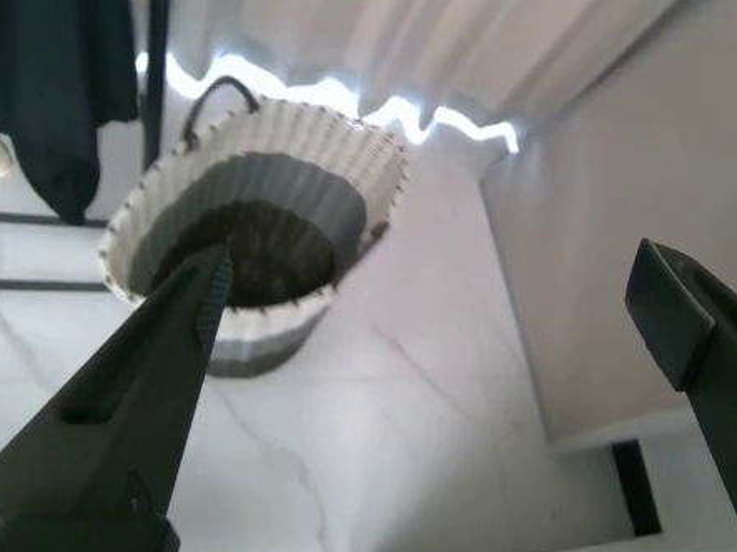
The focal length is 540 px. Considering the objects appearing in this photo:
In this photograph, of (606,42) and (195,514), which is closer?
(195,514)

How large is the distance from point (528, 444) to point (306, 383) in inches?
23.37

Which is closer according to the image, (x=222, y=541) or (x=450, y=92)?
(x=222, y=541)

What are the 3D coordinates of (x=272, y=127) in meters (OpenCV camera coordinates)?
(-0.171, -0.267, 0.973)

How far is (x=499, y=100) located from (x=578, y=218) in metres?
0.48

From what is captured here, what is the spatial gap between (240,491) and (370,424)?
1.016 ft

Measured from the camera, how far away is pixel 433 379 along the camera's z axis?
1.32 m

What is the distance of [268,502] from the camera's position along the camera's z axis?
3.551ft

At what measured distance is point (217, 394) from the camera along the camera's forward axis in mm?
1129

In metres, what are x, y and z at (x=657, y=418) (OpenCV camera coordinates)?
(0.618, 0.304, 1.120)

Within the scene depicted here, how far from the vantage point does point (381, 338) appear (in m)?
1.31

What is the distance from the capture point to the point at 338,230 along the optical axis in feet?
3.86

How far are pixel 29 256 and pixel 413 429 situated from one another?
89.3cm

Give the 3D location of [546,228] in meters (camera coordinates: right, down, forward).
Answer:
(0.485, -0.129, 1.443)

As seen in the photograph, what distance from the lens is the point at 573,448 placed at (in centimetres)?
132.5

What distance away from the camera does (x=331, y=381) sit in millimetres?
1230

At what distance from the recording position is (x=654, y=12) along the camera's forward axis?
47.40 inches

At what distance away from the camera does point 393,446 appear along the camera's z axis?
4.007 feet

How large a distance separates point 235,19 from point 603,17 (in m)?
0.89

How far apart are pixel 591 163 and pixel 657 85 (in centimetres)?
23.0

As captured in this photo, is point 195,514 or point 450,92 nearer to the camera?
point 195,514
